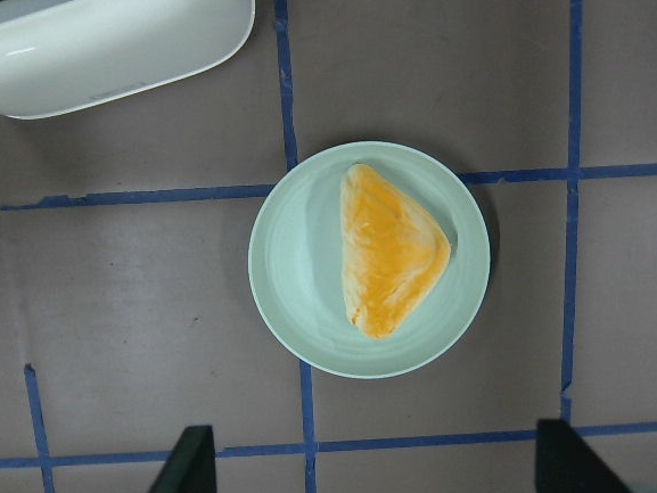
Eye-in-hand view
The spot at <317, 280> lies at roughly 44.8 centimeters from the camera.
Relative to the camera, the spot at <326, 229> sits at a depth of 44.0 centimeters.
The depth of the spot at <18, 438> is 47.3 centimeters.
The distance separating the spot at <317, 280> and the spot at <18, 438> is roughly 30.4 centimeters.
